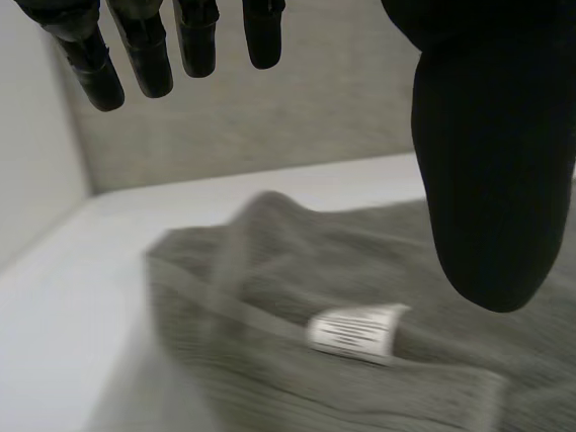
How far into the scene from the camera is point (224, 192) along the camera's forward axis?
0.633 metres

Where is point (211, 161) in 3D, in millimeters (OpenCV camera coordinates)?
(-140, -99, 717)

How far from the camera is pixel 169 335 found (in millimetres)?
282

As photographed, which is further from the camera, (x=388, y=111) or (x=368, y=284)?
(x=388, y=111)

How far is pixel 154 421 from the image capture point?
0.214 meters

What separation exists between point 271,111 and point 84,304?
1.512 feet

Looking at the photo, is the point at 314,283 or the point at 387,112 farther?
the point at 387,112

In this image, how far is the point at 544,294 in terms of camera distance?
0.265 m

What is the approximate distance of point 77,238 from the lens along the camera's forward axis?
0.514m

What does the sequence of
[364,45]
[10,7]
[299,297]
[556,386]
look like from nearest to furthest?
1. [556,386]
2. [299,297]
3. [10,7]
4. [364,45]

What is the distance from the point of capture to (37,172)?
0.547m

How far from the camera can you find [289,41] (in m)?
0.657

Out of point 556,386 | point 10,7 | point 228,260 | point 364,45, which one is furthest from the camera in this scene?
point 364,45

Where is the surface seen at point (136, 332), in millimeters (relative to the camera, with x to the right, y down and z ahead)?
(-115, 88, 297)

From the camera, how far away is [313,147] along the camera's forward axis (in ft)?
2.371

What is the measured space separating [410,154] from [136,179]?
506 millimetres

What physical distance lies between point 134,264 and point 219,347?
0.646 feet

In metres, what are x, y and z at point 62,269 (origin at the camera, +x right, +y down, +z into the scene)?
(-0.247, 0.059, 0.426)

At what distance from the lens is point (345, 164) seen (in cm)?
71.7

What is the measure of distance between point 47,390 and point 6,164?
1.158 ft

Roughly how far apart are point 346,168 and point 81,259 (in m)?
0.434

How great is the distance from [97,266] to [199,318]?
19.0cm

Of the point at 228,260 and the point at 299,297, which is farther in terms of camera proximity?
the point at 228,260
